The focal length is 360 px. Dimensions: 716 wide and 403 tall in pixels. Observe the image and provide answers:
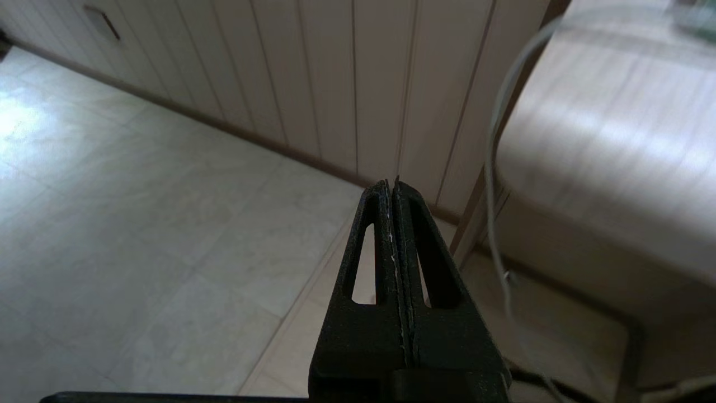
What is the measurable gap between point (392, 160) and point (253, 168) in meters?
0.56

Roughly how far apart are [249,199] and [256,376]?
57.3cm

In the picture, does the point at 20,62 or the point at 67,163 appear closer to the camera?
the point at 67,163

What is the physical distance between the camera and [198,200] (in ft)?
4.08

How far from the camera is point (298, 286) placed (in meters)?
1.05

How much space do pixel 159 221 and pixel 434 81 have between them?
3.211 ft

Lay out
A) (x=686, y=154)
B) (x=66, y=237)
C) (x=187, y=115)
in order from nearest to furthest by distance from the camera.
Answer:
1. (x=686, y=154)
2. (x=66, y=237)
3. (x=187, y=115)

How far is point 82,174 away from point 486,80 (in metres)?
1.41

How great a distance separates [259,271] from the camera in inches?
42.71

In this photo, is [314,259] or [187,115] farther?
[187,115]

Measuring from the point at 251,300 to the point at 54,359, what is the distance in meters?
0.52

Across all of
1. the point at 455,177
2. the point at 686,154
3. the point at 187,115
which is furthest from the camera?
the point at 187,115

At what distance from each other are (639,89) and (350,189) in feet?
3.40

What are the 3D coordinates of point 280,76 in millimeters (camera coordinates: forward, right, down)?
(1004, -215, -355)

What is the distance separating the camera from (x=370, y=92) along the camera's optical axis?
2.882ft

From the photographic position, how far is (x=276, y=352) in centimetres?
94.4

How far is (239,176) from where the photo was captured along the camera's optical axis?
51.17 inches

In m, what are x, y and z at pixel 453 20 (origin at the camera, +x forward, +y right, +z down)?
(0.642, 0.169, -0.329)

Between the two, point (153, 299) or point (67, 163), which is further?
point (67, 163)

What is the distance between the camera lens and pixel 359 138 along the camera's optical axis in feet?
3.40

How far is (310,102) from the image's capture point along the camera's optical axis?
1.02 m

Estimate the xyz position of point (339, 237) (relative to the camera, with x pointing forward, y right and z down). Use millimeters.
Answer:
(1145, -58, 101)

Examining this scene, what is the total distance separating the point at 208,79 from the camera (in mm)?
1192
